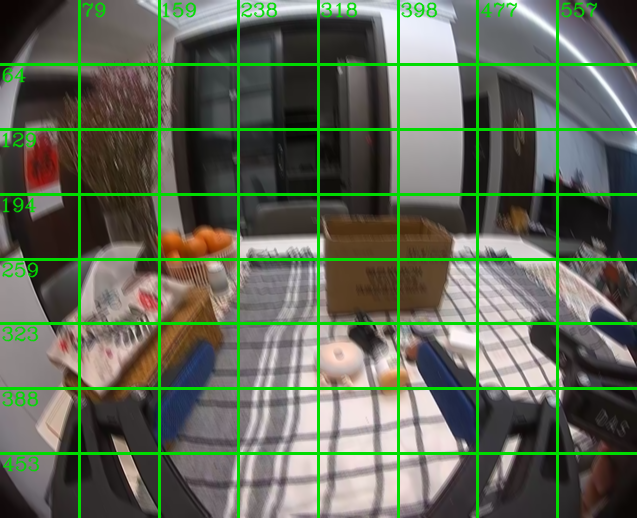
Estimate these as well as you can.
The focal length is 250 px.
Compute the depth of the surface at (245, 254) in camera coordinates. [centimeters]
75.4 centimeters.
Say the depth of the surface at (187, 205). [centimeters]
166.9 centimeters.
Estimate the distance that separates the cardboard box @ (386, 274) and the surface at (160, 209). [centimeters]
188.8 centimeters.
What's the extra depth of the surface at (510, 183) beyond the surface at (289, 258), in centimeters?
142.7 centimeters.
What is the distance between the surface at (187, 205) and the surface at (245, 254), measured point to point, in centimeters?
128.2 centimeters.
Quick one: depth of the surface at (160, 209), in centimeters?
162.7 centimeters.
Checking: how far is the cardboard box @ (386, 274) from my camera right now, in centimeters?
41.2 centimeters.
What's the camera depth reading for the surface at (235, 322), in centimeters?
44.1 centimeters.
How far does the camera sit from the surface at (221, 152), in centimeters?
157.2 centimeters.
